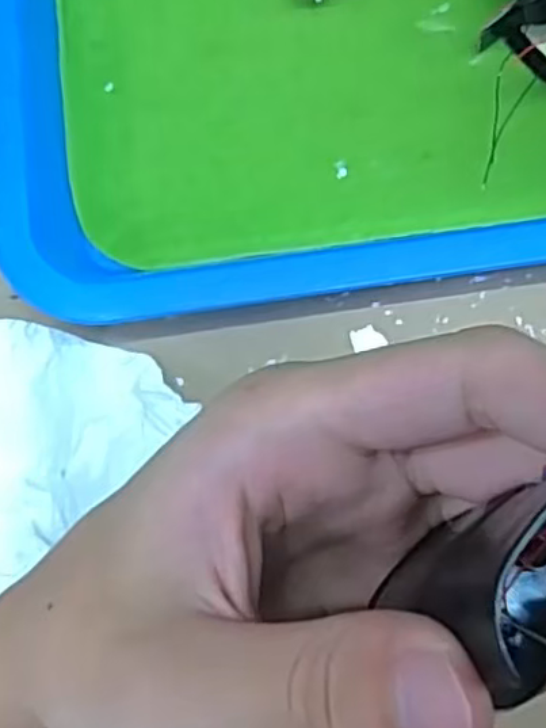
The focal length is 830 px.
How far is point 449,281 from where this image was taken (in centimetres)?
29.1

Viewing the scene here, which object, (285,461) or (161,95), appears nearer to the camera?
(285,461)

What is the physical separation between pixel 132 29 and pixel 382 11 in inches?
3.74

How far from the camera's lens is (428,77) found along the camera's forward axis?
0.983 feet

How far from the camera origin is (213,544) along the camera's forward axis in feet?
0.51

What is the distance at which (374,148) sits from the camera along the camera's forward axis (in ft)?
0.98

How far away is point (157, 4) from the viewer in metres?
0.31

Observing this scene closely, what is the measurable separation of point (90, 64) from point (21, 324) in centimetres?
10.2

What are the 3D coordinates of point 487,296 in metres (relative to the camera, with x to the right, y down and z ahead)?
(0.076, -0.024, 0.289)

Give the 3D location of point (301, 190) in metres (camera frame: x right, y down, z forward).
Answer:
(0.010, -0.063, 0.295)

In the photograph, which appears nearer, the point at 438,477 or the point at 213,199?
the point at 438,477

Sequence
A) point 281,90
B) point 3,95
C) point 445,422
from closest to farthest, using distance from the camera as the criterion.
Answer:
point 445,422 < point 3,95 < point 281,90

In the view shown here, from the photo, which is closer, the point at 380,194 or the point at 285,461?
the point at 285,461

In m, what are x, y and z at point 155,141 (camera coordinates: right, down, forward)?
(-0.043, -0.081, 0.299)

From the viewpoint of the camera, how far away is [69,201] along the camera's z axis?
0.951 ft

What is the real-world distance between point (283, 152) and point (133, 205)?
57 mm

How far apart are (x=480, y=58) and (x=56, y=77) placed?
0.512 feet

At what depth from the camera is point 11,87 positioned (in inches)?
10.78

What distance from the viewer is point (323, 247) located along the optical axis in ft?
0.95

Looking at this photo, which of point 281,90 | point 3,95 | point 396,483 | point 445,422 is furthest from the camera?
point 281,90

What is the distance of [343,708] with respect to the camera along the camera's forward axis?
124 mm

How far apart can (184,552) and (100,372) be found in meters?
0.14
